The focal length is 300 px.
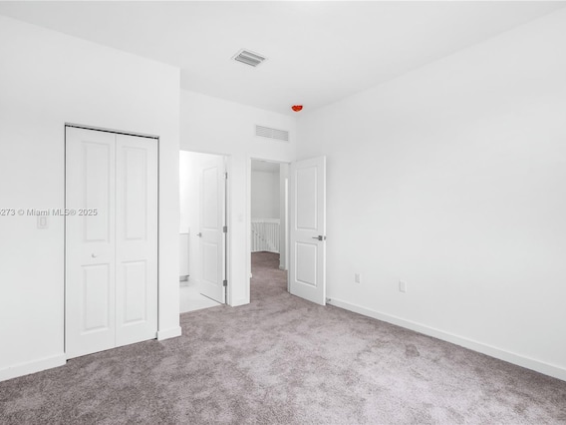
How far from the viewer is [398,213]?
3551mm

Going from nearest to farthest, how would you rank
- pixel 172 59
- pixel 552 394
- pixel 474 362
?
pixel 552 394
pixel 474 362
pixel 172 59

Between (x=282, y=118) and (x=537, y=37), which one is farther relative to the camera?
(x=282, y=118)

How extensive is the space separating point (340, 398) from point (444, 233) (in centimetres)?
196

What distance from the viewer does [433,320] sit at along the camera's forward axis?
3.21m

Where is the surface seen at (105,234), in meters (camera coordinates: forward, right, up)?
(2.90, -1.70, -0.21)

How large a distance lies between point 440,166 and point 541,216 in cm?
98

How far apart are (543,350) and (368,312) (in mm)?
1763

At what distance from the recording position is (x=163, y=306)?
10.5ft

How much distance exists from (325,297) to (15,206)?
11.8 feet

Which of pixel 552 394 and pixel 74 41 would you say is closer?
pixel 552 394

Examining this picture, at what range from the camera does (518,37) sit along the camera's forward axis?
2.58 metres

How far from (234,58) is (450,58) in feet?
7.29

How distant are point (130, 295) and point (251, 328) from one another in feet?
4.40

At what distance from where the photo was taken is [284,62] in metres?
3.21

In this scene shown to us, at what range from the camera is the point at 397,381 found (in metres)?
2.34

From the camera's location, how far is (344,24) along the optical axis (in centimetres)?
257

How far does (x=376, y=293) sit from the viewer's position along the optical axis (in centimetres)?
378

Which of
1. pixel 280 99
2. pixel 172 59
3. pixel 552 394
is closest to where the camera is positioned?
pixel 552 394

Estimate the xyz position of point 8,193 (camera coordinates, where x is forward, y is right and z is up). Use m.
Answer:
(2.44, -2.19, 0.15)

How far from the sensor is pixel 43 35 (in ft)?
8.60

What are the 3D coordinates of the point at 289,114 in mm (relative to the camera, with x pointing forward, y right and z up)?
(4866, 107, 1588)

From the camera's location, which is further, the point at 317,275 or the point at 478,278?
the point at 317,275
